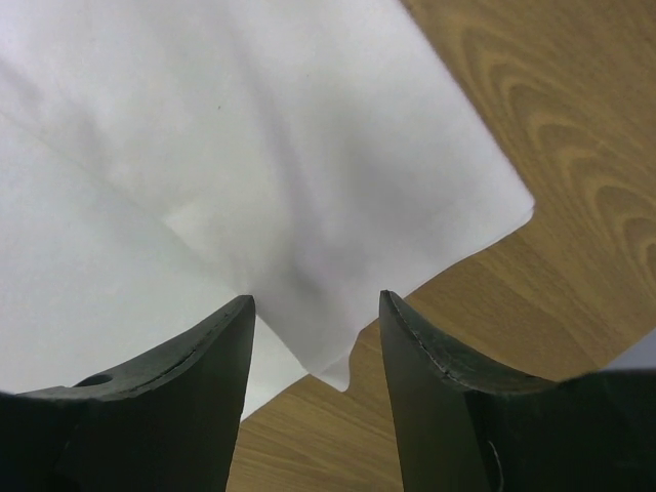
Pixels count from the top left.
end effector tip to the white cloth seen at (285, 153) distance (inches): 2
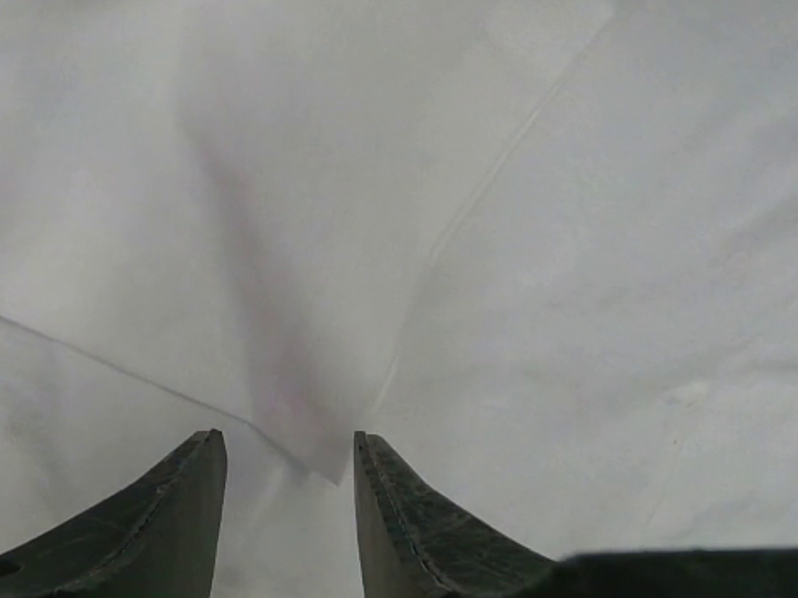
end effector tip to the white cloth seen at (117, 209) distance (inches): 3
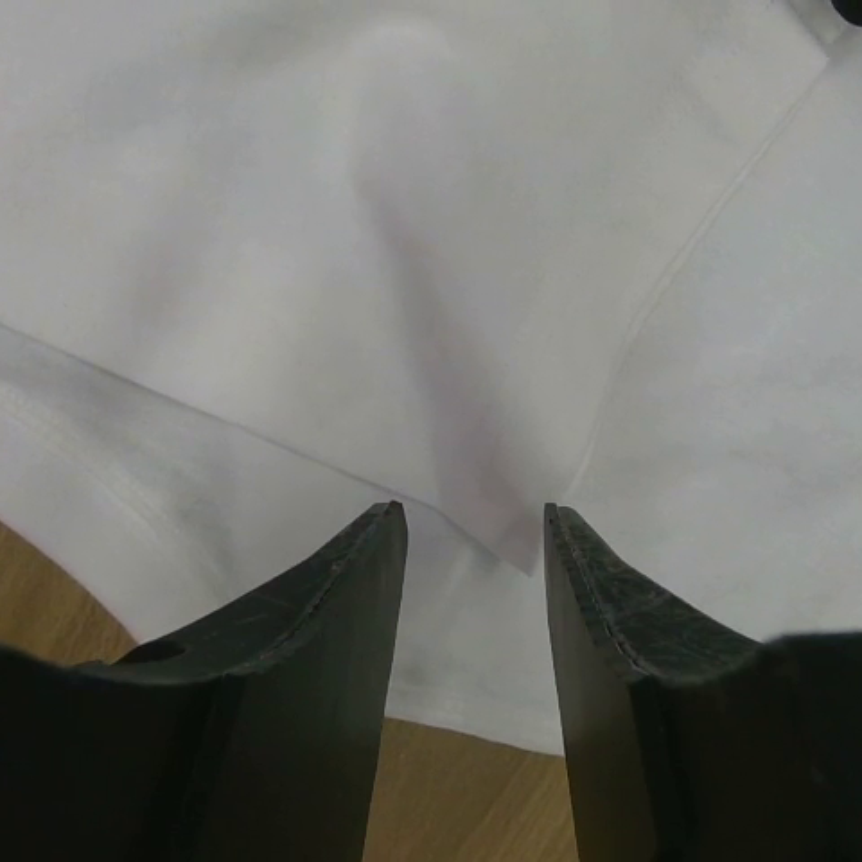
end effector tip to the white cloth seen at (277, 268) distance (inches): 3
